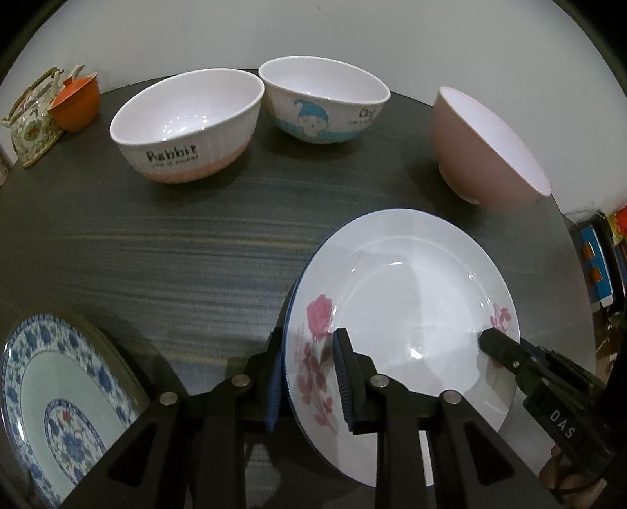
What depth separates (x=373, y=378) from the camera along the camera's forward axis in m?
0.069

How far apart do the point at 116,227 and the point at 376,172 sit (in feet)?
0.594

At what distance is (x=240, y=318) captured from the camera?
109mm

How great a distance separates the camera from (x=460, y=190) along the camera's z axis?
167 mm

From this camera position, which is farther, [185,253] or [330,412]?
[185,253]

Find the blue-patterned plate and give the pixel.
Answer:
(58, 396)

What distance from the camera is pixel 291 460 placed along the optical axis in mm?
89

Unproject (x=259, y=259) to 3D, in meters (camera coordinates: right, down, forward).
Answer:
(-0.025, -0.005, 0.121)

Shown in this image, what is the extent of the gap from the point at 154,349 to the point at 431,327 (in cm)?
14.4

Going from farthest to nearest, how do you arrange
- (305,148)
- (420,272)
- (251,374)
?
(305,148) → (420,272) → (251,374)

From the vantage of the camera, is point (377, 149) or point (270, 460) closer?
point (270, 460)

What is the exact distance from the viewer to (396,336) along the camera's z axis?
114 mm

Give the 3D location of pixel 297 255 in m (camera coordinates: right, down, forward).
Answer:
(-0.006, -0.007, 0.125)

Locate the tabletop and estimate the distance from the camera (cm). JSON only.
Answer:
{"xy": [176, 243], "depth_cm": 11.6}

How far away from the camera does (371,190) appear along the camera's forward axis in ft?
0.501

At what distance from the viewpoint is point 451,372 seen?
4.27 inches

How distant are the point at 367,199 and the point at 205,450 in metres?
0.153

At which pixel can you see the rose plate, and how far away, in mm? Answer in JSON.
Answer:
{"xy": [403, 313], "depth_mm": 118}

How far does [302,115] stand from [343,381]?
14.9cm

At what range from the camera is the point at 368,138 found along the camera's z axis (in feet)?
0.579
